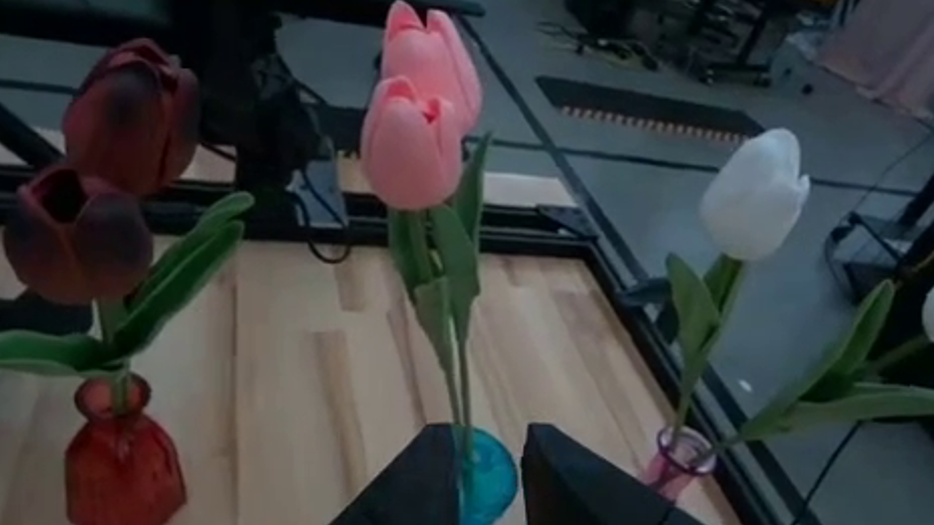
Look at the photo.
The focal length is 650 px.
[INFO] the dark red tulip at (133,107) side-to-side offset relative to the gripper: 8.8cm to the left
[INFO] fingertips to the teal vase at (488,495): 28.0cm
[INFO] forward gap from the gripper tips along the approach axis to the dark red tulip at (133,107): 8.2cm
